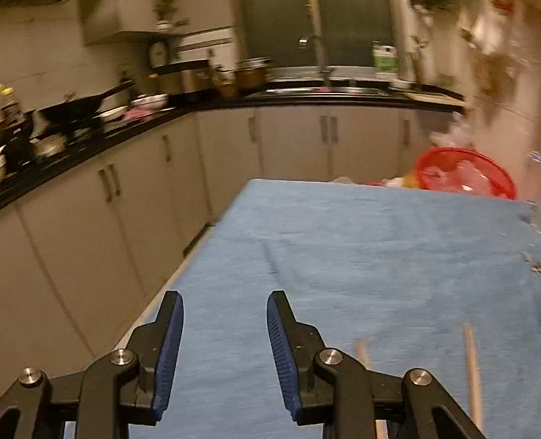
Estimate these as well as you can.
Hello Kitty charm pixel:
Can't see any Hello Kitty charm
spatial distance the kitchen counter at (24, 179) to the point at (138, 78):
143 cm
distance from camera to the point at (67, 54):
119 cm
